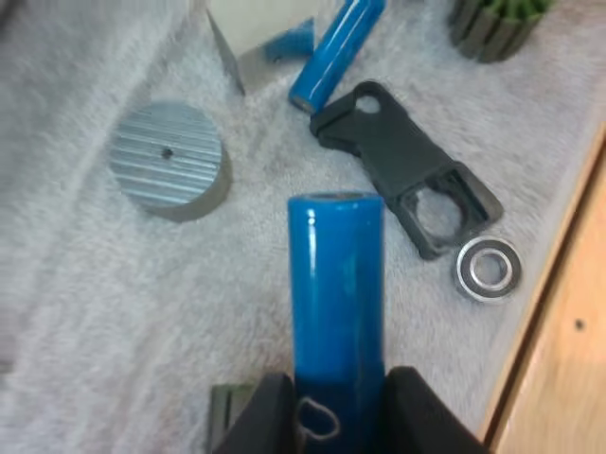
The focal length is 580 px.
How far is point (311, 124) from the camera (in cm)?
27.5
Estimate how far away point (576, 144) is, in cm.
28.6
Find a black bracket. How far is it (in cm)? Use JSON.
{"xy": [402, 161], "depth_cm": 27.0}
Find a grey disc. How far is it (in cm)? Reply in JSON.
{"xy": [169, 161], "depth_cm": 25.4}
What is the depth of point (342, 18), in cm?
27.9
